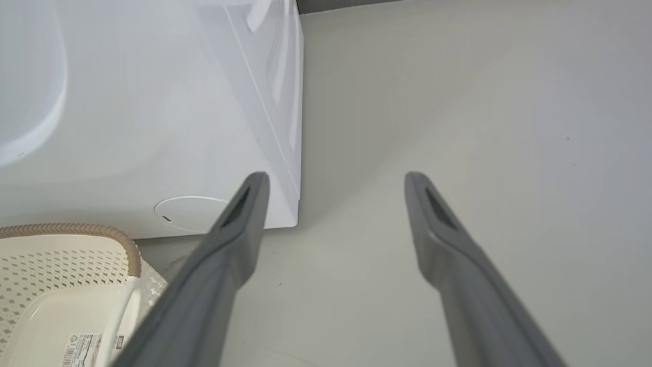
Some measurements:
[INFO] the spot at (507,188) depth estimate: 51.4 cm.
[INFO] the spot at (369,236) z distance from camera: 50.6 cm.
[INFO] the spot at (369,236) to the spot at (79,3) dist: 41.6 cm.
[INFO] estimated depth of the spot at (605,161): 51.1 cm.
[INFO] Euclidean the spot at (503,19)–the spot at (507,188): 43.3 cm.
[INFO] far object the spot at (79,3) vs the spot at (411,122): The spot at (411,122).
